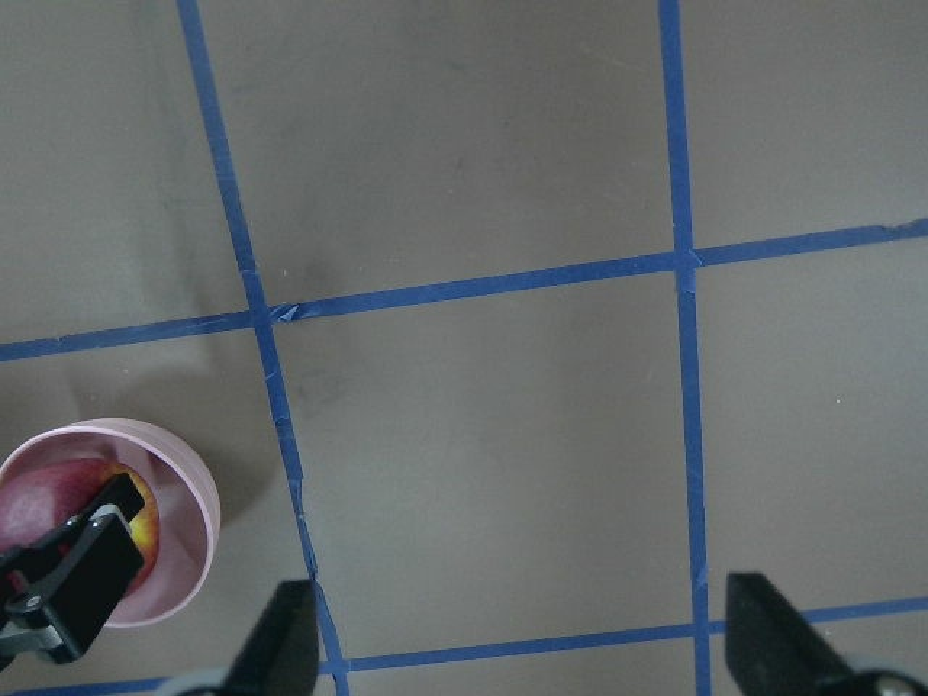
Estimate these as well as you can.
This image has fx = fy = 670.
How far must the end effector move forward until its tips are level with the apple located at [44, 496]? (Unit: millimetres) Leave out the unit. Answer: 169
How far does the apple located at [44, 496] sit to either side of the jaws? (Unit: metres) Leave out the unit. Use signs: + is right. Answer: -0.224
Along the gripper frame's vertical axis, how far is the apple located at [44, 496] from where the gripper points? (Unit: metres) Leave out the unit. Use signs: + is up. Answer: -0.033
